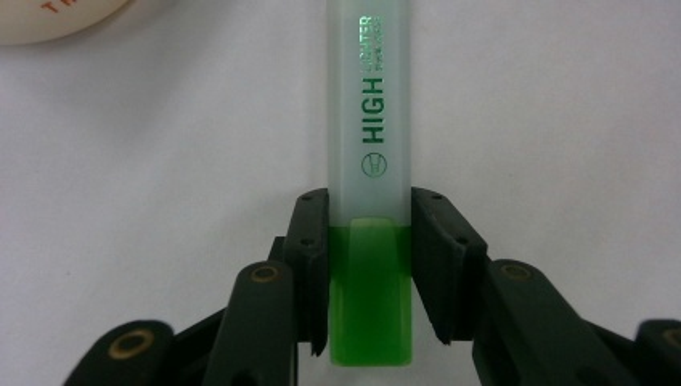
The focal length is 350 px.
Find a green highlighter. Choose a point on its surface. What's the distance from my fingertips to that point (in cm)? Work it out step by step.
Where the fingertips would meet: pixel (370, 216), depth ≈ 11.4 cm
Green highlighter: pixel (370, 164), depth ≈ 8.6 cm
Ahead = object depth - fingertip depth = 8.6 - 11.4 = -2.8 cm
Right of the fingertips ≈ -0.2 cm
Down from the fingertips ≈ -1.4 cm
Distance = √(ahead² + right² + down²) = √((-2.8)² + (-0.2)² + (-1.4)²) = 3.1 cm
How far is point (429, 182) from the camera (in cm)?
11.4
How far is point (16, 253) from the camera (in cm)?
11.1
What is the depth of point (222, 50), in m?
0.116
